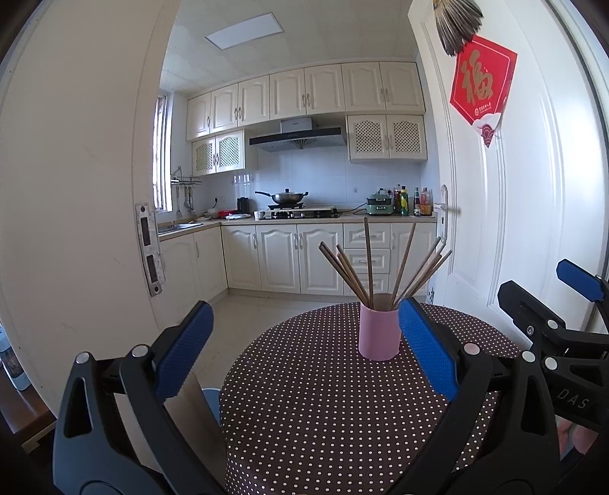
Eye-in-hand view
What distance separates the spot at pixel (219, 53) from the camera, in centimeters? 149.2
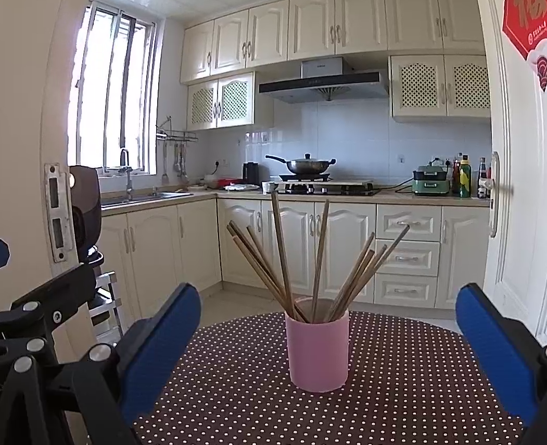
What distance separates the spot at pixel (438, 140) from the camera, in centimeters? 203.3
